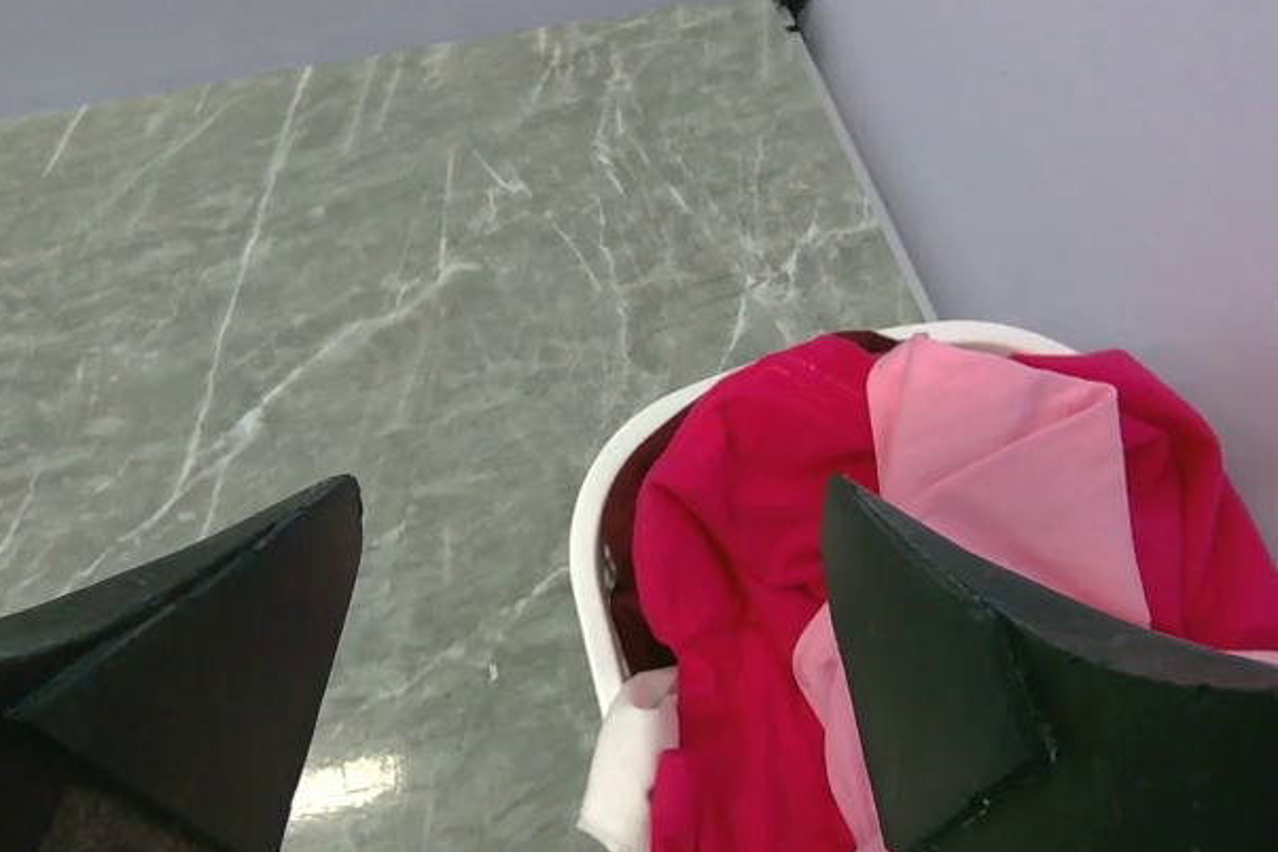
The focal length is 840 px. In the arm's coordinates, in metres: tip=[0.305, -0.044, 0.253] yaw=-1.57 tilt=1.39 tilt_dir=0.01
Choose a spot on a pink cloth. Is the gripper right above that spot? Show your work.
Pink cloth: at (749, 825)
Spot straight below the gripper: (624, 675)
Error right in the picture ≈ 0.039 m
Error up in the picture ≈ -0.046 m
Picture right, in the arm's axes = (cos(yaw), sin(yaw)) = (cos(-1.57), sin(-1.57)) = (0.001, -1.000)
Picture up, in the arm's axes = (-sin(yaw), cos(yaw)) = (1.000, 0.001)
Move = error right × picture right + error up × picture up = 0.039 × (0.001, -1.000) + (-0.046) × (1.000, 0.001) = (-0.046, -0.039) m
Goal = tip + move = (0.305, -0.044) + (-0.046, -0.039) = (0.259, -0.083) m
Length of the move = √((-0.046)² + (-0.039)²) = 0.060 m
Lined up (within 0.02 m)? 0.060 ≥ 0.02, so no
